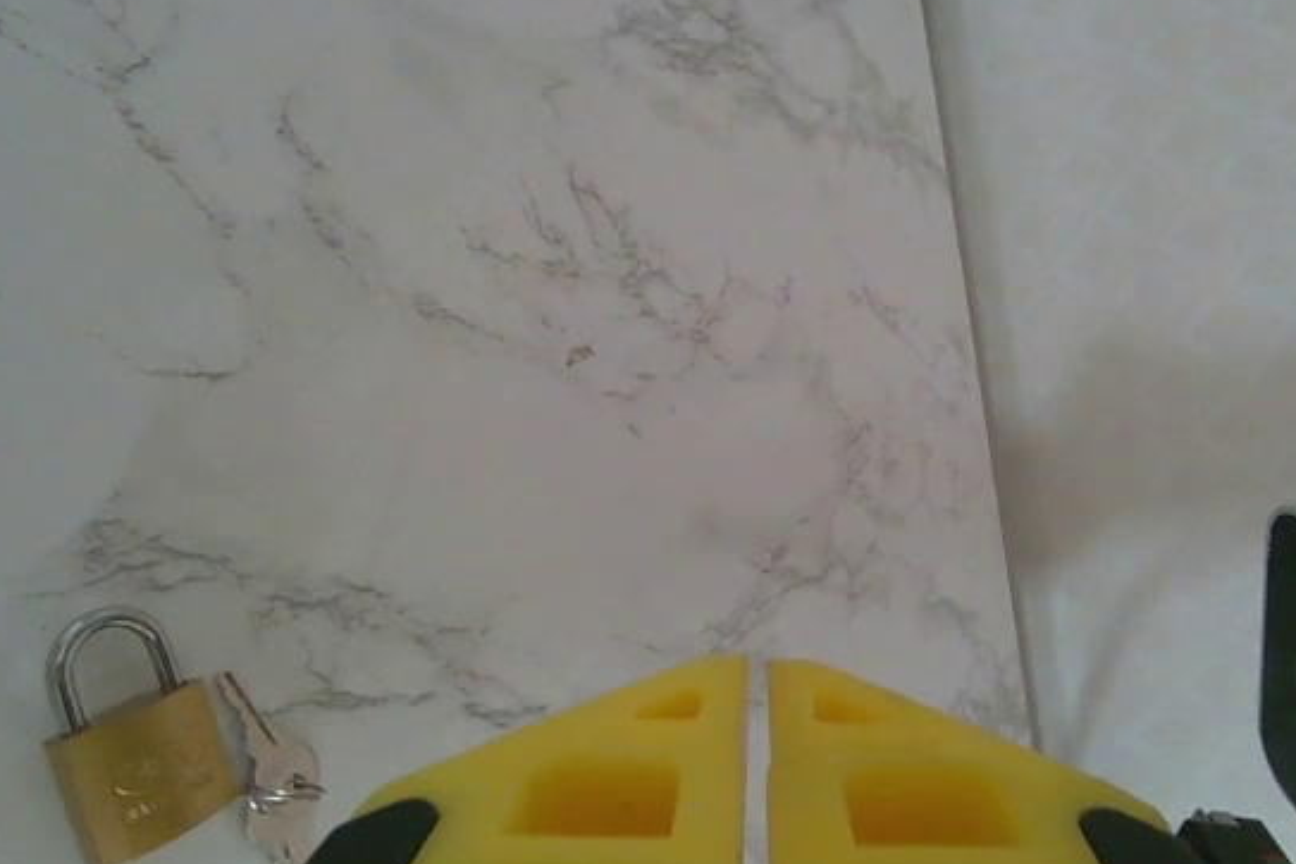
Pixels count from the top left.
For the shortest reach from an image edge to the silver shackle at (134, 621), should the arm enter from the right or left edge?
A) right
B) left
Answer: B
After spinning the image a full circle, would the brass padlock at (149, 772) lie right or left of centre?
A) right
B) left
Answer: B
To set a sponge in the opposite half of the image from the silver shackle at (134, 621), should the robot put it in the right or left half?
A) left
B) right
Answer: B
